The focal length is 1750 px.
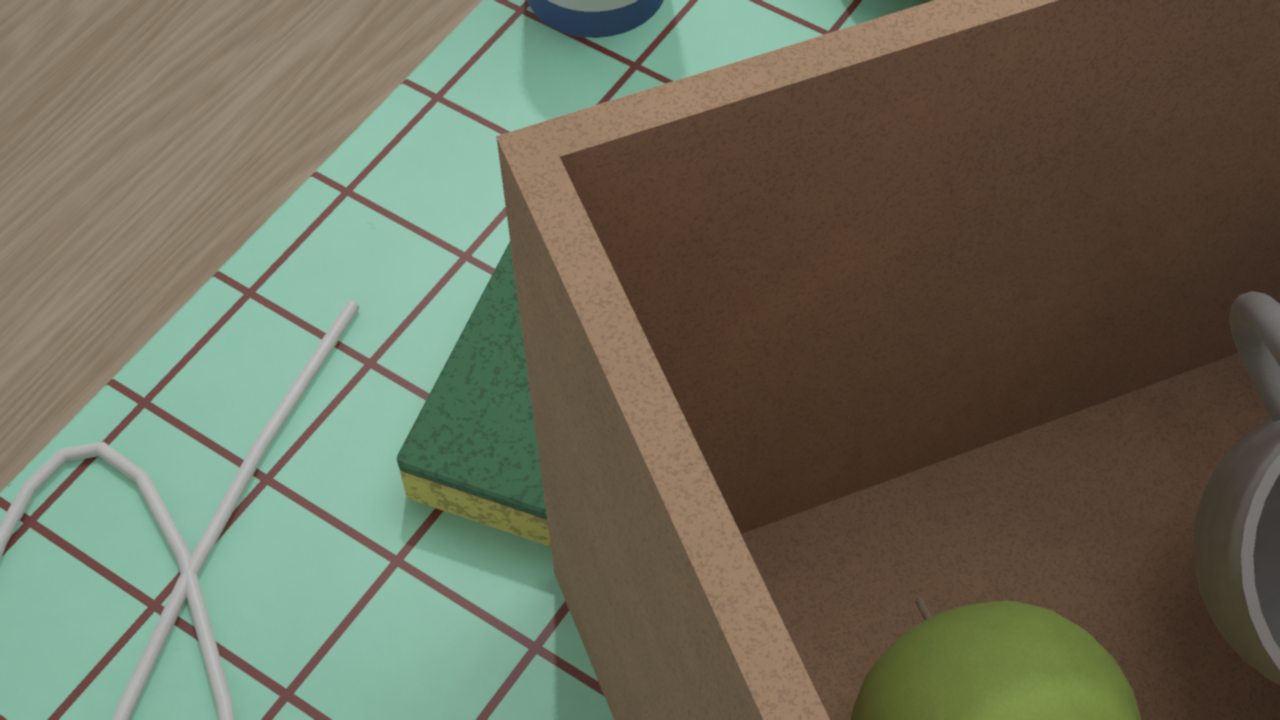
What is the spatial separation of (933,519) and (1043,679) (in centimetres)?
12.2

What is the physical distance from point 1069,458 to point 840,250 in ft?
0.561

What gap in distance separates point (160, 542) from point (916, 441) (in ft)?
0.833

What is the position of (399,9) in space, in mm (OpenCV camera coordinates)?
(-227, -331, 1657)

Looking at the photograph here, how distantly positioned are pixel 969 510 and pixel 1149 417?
7.4 centimetres

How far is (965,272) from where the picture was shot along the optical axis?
0.500 m

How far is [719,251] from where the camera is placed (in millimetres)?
445

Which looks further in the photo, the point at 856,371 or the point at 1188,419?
the point at 1188,419

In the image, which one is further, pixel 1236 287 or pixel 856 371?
pixel 1236 287

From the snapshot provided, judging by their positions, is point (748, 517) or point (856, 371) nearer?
point (856, 371)

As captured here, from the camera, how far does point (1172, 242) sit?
1.748 ft

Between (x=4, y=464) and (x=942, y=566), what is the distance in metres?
1.016

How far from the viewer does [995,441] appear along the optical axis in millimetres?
599

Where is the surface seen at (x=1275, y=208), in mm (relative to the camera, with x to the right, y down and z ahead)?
(196, -47, 541)

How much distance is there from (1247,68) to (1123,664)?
19.4 cm

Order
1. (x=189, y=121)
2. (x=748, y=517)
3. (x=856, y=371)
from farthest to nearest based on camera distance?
(x=189, y=121) → (x=748, y=517) → (x=856, y=371)

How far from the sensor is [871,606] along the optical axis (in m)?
0.567

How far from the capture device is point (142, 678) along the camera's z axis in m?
0.556

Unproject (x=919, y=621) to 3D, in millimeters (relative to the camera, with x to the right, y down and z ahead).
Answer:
(90, 84, 563)

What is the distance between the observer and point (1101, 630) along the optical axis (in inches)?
22.06

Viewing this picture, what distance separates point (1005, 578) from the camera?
0.571m

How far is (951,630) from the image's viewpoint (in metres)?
0.482

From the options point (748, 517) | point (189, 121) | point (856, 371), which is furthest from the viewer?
point (189, 121)
